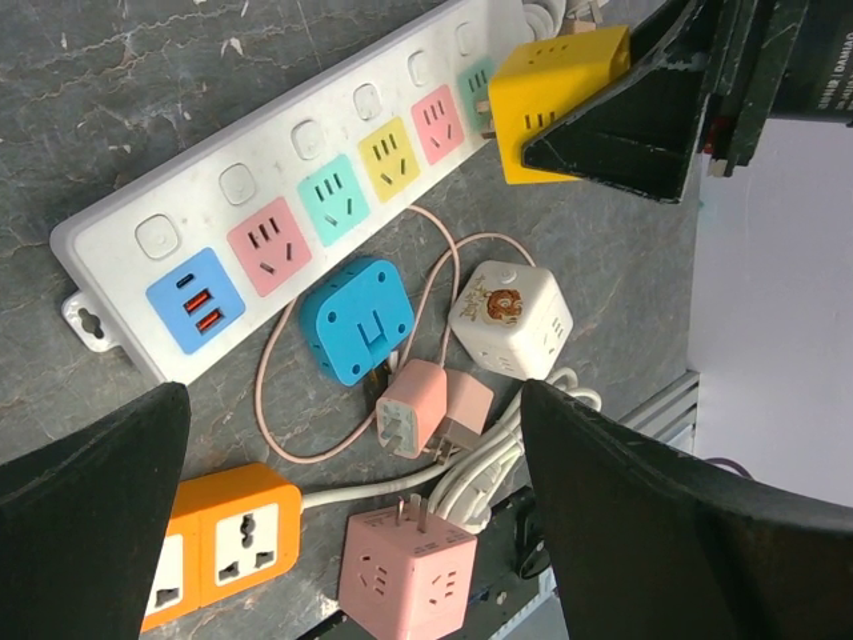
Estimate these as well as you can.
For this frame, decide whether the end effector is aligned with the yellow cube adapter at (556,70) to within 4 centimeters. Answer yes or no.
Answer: no
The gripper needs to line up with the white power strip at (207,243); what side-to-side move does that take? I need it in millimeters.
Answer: 60 millimeters left
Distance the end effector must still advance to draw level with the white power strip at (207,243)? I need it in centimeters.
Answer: 9.6 centimeters
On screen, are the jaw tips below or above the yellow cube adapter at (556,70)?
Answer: below
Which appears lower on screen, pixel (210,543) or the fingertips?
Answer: pixel (210,543)
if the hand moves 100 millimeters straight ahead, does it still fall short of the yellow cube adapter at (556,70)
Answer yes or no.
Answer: yes
